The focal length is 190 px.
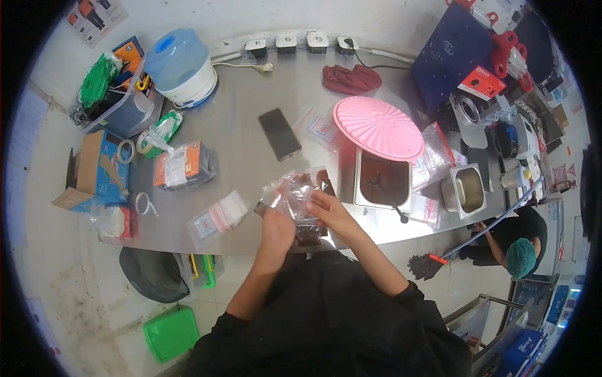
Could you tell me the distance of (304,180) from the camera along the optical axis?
0.52m

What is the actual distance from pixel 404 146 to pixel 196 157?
0.58 m

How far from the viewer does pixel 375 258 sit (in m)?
0.32

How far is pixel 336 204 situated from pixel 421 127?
0.66 meters

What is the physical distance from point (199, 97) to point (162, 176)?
319 mm

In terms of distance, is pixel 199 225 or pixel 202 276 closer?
pixel 199 225

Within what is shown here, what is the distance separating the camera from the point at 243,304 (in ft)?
1.05

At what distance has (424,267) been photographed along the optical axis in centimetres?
122.9

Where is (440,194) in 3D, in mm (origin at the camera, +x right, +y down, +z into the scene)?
(497, 3, 554)

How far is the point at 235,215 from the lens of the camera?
0.51 m

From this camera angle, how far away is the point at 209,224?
0.52 meters

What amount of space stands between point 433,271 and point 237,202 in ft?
5.23

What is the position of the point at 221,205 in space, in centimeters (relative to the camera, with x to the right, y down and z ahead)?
(-22.5, 3.3, 51.5)

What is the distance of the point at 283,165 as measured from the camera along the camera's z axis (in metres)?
1.01

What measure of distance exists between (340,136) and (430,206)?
0.36 meters

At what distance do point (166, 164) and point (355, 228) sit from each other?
0.55 metres

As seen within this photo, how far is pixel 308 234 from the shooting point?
0.51m

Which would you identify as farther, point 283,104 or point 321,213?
point 283,104

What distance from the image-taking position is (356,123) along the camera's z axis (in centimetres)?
47.7

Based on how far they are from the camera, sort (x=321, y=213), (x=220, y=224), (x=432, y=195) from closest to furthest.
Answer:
1. (x=321, y=213)
2. (x=220, y=224)
3. (x=432, y=195)

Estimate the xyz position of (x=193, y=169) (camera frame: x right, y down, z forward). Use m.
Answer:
(-0.303, -0.067, 0.478)

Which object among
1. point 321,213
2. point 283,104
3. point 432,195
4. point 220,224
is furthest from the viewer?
point 283,104
